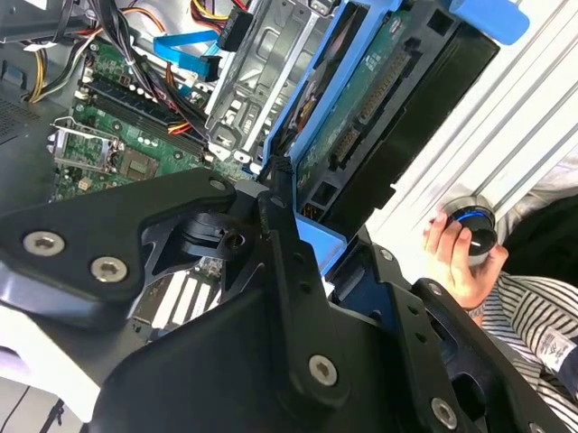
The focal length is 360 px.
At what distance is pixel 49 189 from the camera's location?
1.518 ft

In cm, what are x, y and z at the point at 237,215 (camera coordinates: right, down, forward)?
(-1.6, 0.0, 11.4)

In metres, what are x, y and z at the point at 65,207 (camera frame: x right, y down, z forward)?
(-0.045, -0.001, 0.073)

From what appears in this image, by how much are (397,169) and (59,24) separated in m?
0.327

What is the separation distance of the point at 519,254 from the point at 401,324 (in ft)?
2.523

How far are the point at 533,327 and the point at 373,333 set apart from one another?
2.490 feet

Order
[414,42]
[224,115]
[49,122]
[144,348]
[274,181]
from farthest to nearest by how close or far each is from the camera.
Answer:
[49,122]
[224,115]
[274,181]
[414,42]
[144,348]

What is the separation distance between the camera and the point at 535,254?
0.693 meters

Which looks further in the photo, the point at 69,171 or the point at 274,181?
the point at 69,171

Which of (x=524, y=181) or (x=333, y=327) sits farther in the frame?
(x=524, y=181)

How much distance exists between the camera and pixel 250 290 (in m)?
0.083

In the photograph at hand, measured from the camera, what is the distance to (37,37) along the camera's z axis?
28.0cm

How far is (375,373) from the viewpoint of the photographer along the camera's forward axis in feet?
0.250

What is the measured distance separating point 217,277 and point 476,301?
14.54 inches

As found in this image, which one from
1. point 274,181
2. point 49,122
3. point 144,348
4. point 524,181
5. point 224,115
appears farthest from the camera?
point 524,181

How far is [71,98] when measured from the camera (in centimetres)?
40.7

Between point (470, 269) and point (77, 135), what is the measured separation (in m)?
0.529

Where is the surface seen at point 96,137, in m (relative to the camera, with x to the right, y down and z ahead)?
(-0.219, -0.089, 0.408)

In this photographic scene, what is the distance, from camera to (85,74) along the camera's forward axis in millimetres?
375

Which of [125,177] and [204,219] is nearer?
[204,219]

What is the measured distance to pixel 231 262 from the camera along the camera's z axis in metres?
0.108

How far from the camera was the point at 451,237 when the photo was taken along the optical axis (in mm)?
453

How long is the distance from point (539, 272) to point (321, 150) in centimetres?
75.6
